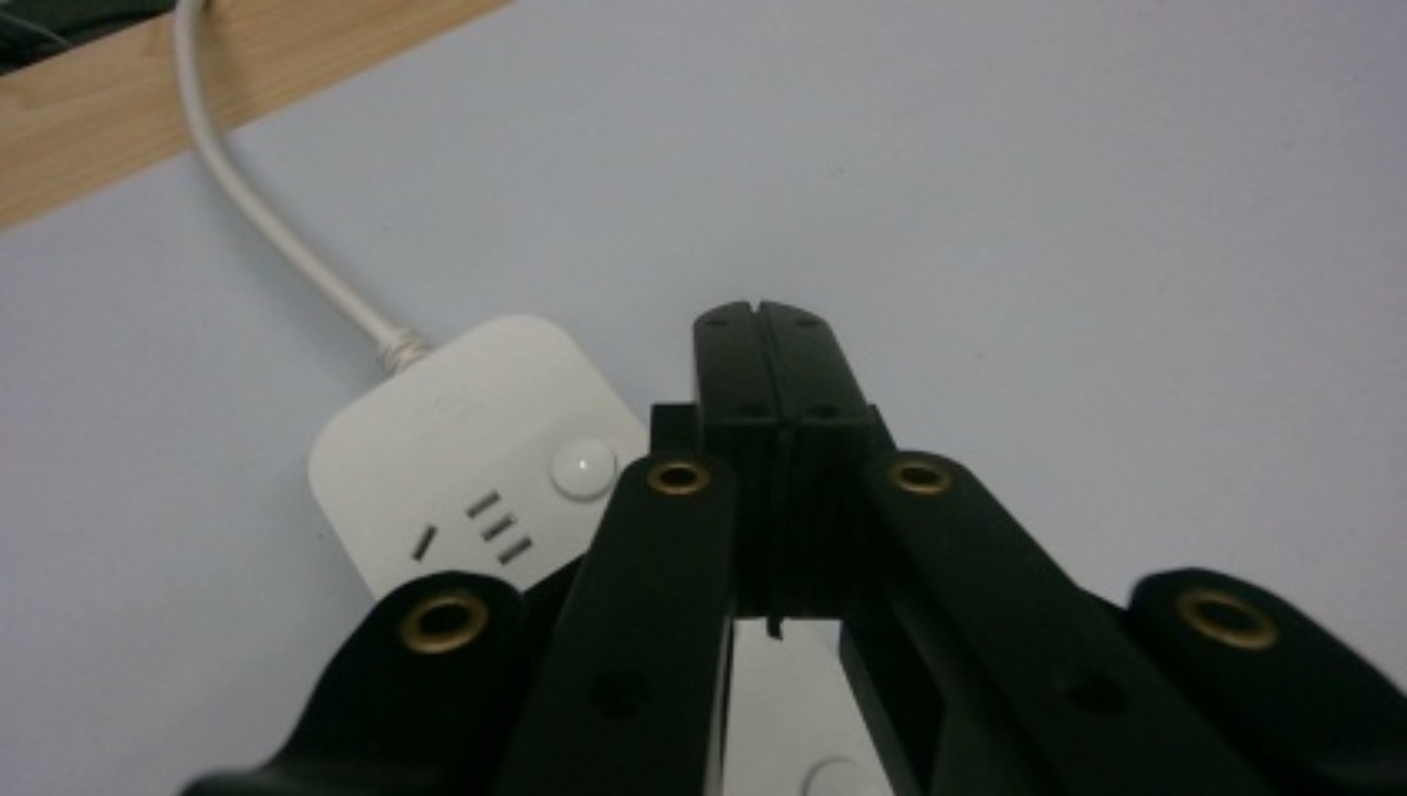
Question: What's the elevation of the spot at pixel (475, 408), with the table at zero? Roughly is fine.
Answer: 32 millimetres

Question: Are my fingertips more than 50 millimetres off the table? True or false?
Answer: True

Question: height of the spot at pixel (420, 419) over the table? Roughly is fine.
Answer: 32 millimetres

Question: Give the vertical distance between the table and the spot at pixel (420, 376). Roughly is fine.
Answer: 33 millimetres

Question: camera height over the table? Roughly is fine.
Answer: 184 millimetres

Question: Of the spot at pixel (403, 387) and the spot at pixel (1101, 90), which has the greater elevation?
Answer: The spot at pixel (403, 387)

